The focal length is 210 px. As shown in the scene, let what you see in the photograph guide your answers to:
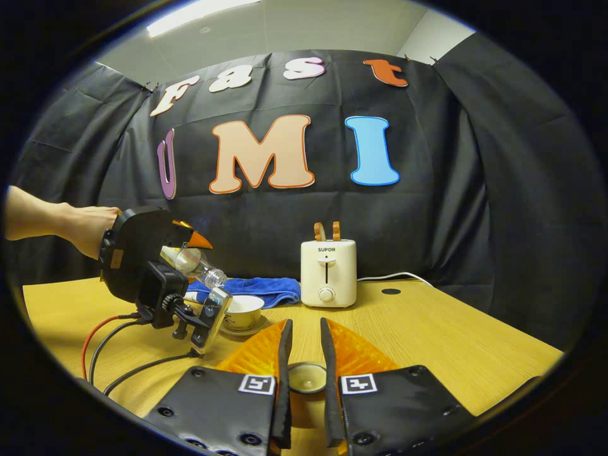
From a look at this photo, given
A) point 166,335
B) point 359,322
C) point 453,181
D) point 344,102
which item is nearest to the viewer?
point 166,335

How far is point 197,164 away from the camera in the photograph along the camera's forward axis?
0.68 meters

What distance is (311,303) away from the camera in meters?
0.41

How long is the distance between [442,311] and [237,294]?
1.494ft

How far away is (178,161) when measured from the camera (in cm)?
69.2

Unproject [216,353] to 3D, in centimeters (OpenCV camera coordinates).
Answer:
(-12.4, 19.6, 21.0)

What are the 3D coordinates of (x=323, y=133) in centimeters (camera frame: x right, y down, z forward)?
(6.5, -36.3, 61.5)

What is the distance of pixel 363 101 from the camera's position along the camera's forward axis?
0.60 meters

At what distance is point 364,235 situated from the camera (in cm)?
60.7

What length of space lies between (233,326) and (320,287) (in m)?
0.20

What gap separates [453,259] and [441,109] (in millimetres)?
643

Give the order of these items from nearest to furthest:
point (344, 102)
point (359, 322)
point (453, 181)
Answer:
point (359, 322)
point (453, 181)
point (344, 102)

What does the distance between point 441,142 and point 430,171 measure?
144 mm

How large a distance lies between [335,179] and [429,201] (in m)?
0.32

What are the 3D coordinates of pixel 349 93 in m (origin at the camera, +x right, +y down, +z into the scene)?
(0.168, -0.590, 0.606)

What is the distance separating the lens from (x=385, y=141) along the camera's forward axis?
58.3 cm

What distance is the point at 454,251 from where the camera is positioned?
0.52 metres

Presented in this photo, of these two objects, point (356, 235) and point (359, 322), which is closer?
point (359, 322)

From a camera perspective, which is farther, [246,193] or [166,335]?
[246,193]

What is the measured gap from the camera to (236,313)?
26.5 cm

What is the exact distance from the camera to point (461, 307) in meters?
0.30

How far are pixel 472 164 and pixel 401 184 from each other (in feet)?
0.97

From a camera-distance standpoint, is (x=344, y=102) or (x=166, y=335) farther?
(x=344, y=102)
